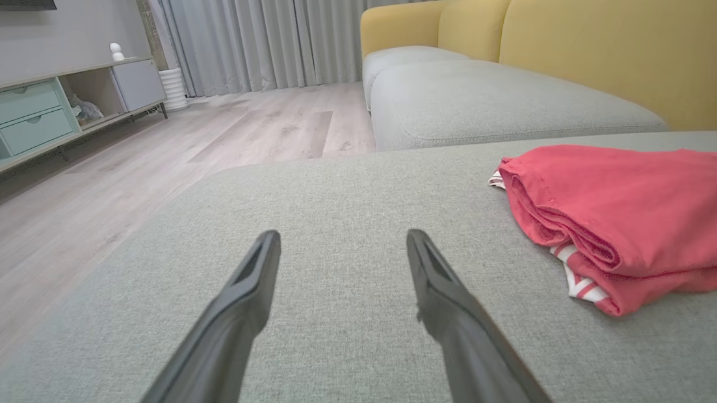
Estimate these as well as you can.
### How far does the camera sit from the yellow backrest at (x=609, y=33) in inches? Reply in plain English.
Around 33.4 inches.

### How far back from the lens is the spot at pixel (x=56, y=45) in inches? Reply in plain English.
Maybe 76.9 inches.

### Which is nearer in depth, the garment at (x=628, y=208) or the low cabinet at (x=25, y=118)? Reply in plain English.
The garment is closest.

### Estimate the true distance between the low cabinet at (x=25, y=118) and the spot at pixel (x=498, y=123). (in inches) Reply in plain English.
That's roughly 83.2 inches.

